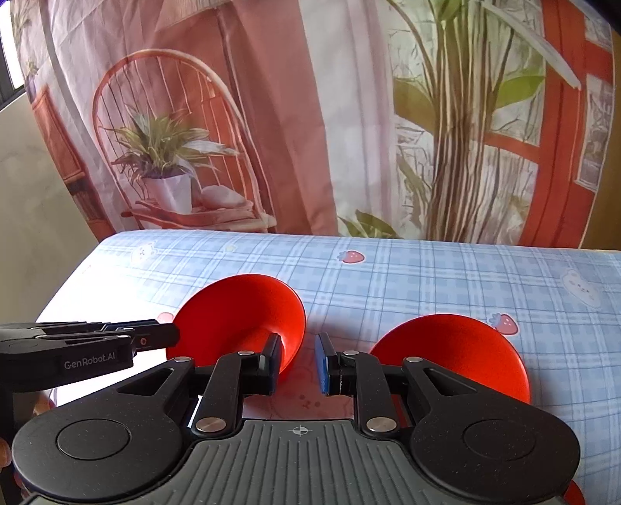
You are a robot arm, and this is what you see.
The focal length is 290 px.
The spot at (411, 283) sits 0.289 m from the camera.
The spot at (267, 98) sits 0.350 m from the camera.
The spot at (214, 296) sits 0.254 m from the camera.
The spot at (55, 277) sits 0.918 m from the camera.
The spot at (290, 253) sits 0.362 m from the camera.
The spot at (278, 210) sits 0.501 m from the camera.
